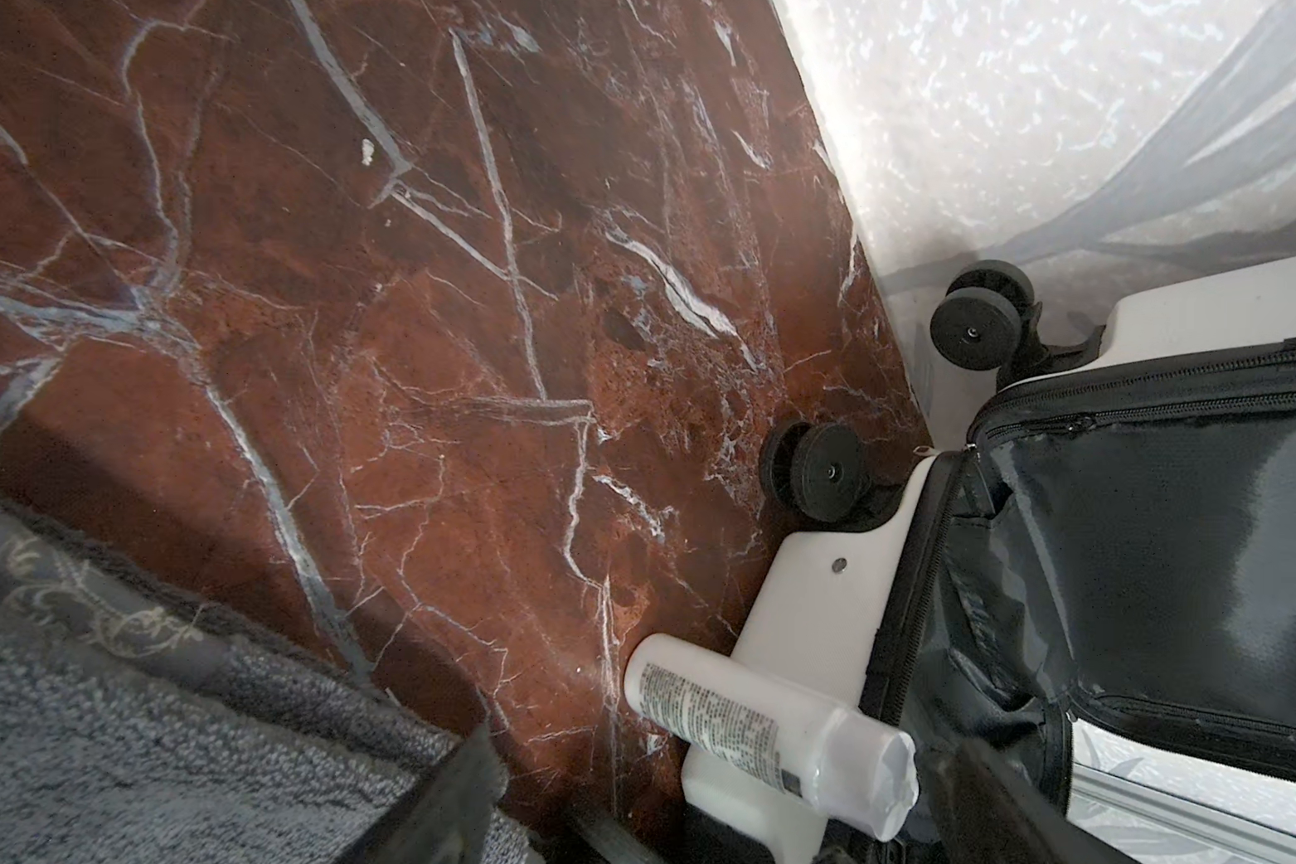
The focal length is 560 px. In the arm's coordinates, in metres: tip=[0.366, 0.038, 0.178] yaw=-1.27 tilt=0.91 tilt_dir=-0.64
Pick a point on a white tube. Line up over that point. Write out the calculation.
White tube: at (769, 726)
Where the gripper would land: (388, 607)
Offset right in the picture ≈ 0.109 m
Offset up in the picture ≈ -0.047 m
Picture right, in the arm's axes = (cos(yaw), sin(yaw)) = (cos(-1.27), sin(-1.27)) = (0.296, -0.955)
Picture up, in the arm's axes = (-sin(yaw), cos(yaw)) = (0.955, 0.296)
Move = offset right · picture right + offset up · picture up = 0.109 · (0.296, -0.955) + (-0.047) · (0.955, 0.296) = (-0.013, -0.118) m
Target = tip + move = (0.366, 0.038) + (-0.013, -0.118) = (0.353, -0.080) m
Distance to move = √((-0.013)² + (-0.118)²) = 0.119 m
Lined up to begin with (within 0.02 m)? 0.119 ≥ 0.02, so no
